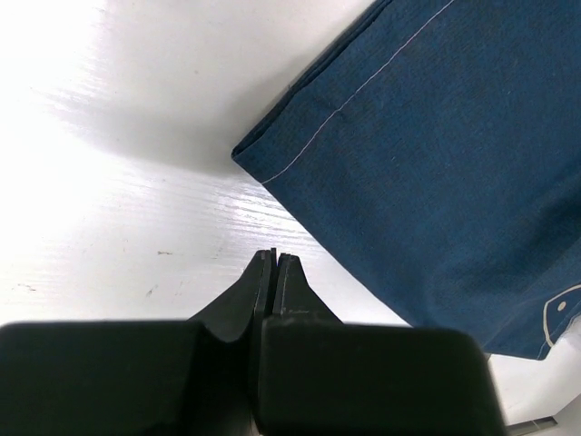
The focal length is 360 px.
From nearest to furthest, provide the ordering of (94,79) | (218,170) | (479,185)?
(94,79) → (218,170) → (479,185)

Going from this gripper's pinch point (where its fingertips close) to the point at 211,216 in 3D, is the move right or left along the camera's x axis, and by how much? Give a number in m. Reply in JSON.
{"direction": "left", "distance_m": 0.033}

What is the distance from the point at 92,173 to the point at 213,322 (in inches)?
3.95

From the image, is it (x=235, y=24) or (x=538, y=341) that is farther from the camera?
(x=538, y=341)

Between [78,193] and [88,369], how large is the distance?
0.135 meters

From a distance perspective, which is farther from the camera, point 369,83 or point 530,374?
point 530,374

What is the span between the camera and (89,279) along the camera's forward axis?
170 mm

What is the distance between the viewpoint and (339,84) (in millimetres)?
157

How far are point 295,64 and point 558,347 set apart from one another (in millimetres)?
540

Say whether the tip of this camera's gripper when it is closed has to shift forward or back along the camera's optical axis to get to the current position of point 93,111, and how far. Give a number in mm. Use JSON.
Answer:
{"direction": "back", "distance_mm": 19}

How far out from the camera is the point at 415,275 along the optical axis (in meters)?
0.258

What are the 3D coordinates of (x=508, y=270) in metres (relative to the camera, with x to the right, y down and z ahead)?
(0.183, 0.041, 0.296)

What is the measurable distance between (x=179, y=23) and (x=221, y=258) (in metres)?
0.111

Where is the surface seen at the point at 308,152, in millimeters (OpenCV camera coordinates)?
(8, -33, 170)

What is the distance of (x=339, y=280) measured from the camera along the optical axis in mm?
235

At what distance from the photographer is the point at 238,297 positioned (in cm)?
9.6

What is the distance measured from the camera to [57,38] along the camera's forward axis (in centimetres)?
11.5

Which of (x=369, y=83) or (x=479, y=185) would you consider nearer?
(x=369, y=83)

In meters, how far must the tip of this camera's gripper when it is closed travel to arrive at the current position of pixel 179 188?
0.055

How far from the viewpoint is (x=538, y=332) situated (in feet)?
1.279

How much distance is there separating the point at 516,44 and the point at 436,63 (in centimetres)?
4.7

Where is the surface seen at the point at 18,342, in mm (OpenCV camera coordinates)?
(-26, 12, 34)

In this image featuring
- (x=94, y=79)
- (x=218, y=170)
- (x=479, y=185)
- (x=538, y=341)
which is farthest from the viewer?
(x=538, y=341)

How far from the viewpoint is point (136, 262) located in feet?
0.568

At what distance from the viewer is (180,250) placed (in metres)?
0.178

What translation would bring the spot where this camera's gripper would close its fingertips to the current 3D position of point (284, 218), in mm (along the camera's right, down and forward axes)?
(3, -18, 40)

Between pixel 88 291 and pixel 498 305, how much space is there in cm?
31.8
